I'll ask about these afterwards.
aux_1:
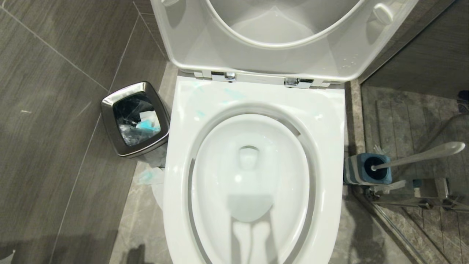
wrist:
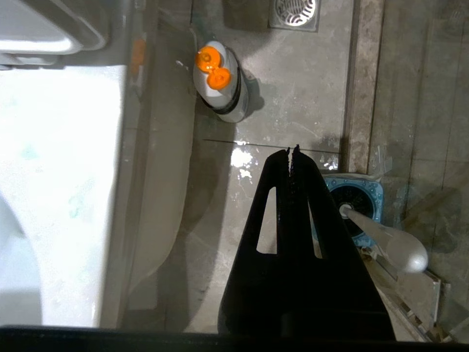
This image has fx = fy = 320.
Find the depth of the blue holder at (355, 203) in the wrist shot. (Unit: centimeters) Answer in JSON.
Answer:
{"value_cm": 46.5}
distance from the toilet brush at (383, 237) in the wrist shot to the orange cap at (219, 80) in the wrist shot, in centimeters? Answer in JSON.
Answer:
{"value_cm": 25.1}
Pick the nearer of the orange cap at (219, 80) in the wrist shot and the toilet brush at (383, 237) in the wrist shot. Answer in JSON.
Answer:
{"value": "toilet brush"}
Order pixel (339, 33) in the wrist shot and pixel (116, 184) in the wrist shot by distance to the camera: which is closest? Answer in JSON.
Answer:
{"value": "pixel (116, 184) in the wrist shot"}
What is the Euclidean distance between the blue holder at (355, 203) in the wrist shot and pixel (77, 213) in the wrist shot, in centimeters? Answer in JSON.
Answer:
{"value_cm": 37.3}
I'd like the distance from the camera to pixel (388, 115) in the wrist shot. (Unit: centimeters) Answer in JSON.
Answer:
{"value_cm": 55.5}
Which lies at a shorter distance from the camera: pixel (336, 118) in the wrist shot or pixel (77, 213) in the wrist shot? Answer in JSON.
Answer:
{"value": "pixel (77, 213) in the wrist shot"}
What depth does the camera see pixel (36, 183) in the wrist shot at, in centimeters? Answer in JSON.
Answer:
{"value_cm": 25.6}
